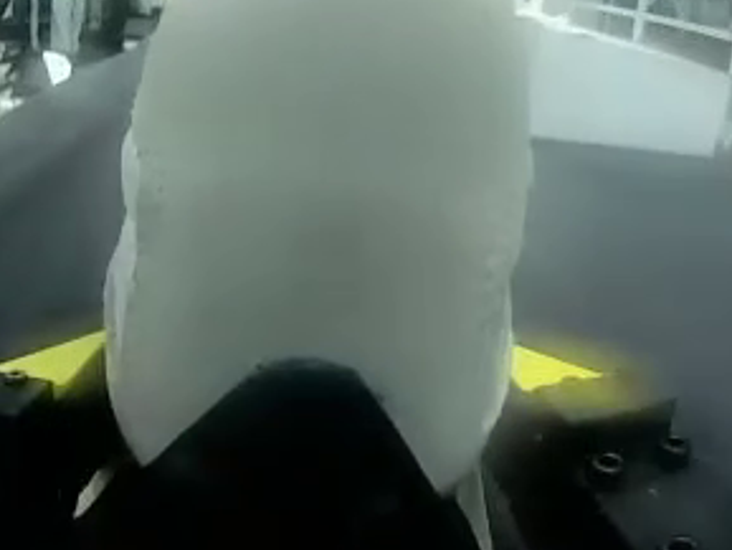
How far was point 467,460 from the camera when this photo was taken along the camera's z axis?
0.087m

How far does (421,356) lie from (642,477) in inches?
1.57

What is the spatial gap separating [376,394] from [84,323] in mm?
117

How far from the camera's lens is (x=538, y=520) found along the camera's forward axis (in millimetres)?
81

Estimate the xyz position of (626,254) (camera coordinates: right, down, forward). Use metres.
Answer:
(0.141, -0.004, 0.267)

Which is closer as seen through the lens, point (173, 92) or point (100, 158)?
point (173, 92)

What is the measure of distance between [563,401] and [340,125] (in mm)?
58

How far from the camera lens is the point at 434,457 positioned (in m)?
0.083

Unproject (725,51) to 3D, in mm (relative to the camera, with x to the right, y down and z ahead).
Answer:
(2529, -1312, 2831)

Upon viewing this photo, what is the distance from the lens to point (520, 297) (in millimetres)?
214

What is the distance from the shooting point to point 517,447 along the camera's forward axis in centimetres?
8.7

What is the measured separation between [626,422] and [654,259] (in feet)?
0.727

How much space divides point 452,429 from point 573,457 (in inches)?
0.79

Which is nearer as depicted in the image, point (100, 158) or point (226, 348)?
point (226, 348)

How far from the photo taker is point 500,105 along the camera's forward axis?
7.4 centimetres

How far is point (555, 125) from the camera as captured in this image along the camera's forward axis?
0.446 metres

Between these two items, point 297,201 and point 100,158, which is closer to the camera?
point 297,201

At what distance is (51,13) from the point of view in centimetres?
172.6

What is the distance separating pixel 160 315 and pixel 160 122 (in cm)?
2.8

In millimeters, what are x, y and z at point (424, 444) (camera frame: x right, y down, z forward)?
(10, 27, 83)

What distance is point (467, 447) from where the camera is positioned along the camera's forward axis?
0.086m
